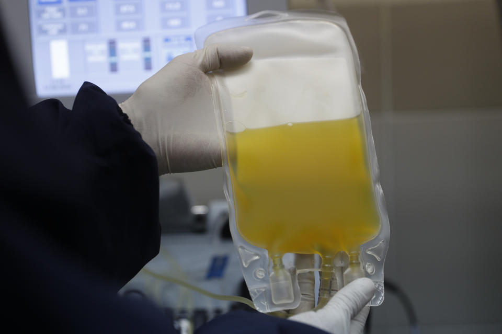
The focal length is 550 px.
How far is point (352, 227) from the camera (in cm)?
36.8
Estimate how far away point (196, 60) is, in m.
0.42
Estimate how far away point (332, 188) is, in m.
0.36
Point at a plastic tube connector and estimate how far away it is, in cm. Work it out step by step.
Position in the image: (281, 283)
Endpoints: (276, 256), (284, 303)
Size in pixels = √((284 − 276)² + (303 − 256)²) = 48 px
Real size ≈ 3.3 cm
Distance from the camera = focal length × real size / size in pixels = 550 × 3.3 / 48 = 37.8 cm
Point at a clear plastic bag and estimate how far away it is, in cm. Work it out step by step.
Position in the image: (298, 155)
Endpoints: (277, 13), (321, 301)
Size in pixels = √((321 − 277)² + (301 − 13)²) = 291 px
Real size ≈ 20.0 cm
Distance from the camera = focal length × real size / size in pixels = 550 × 20.0 / 291 = 37.8 cm
